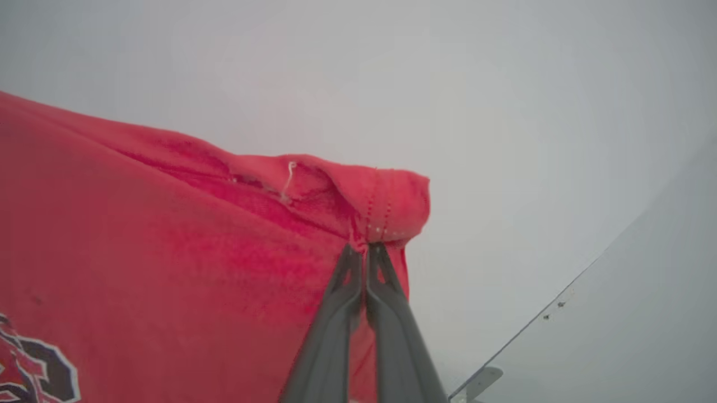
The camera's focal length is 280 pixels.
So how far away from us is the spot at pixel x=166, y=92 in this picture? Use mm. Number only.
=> 329
